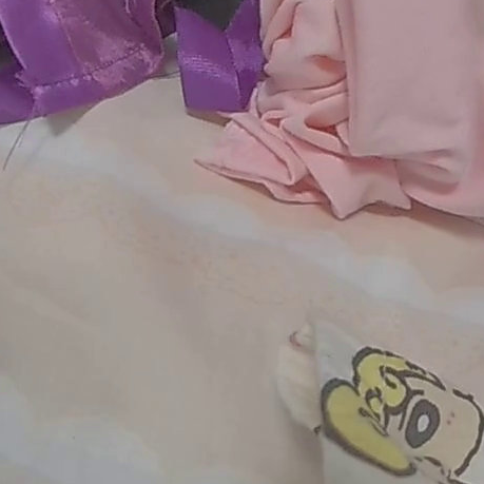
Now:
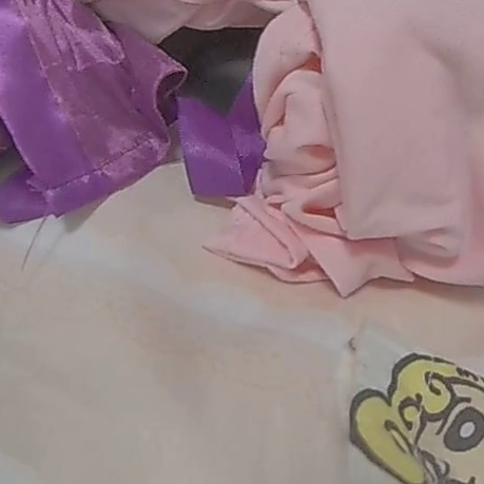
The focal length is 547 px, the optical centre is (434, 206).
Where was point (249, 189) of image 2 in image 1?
[244, 105]
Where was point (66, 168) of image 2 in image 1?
[56, 68]
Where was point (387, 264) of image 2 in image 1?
[386, 187]
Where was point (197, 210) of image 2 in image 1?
[189, 124]
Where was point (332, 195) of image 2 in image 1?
[337, 110]
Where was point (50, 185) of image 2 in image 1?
[38, 82]
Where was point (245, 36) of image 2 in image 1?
out of view
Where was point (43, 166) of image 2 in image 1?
[33, 62]
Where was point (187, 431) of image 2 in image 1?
[179, 343]
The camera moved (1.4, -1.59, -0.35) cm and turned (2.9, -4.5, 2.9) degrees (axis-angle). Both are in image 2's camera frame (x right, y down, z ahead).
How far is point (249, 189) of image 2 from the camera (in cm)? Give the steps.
In image 1: (244, 105)
Lens distortion: too large to triangulate
Estimated depth ≈ 18.7 cm
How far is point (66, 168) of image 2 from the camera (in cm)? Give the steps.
In image 1: (56, 68)
Lens distortion: too large to triangulate
Estimated depth ≈ 14.9 cm
